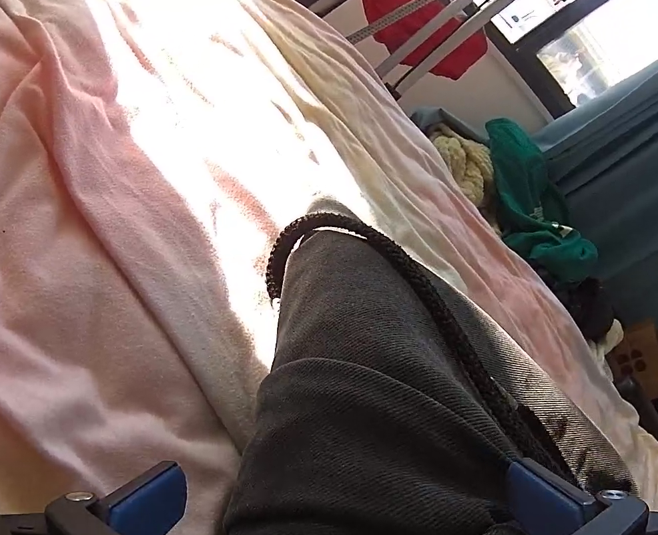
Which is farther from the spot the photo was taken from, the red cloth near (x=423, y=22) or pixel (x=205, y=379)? The red cloth near (x=423, y=22), by depth.
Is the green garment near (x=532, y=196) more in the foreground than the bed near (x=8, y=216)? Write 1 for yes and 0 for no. 0
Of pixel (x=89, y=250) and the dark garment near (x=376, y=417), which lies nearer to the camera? The dark garment near (x=376, y=417), by the look of it.
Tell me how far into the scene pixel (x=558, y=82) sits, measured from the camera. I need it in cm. Its depth is about 162.8 cm.
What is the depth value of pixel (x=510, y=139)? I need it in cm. 147.1 cm.
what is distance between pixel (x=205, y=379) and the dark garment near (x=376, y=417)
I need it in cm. Close to 8.8 cm.
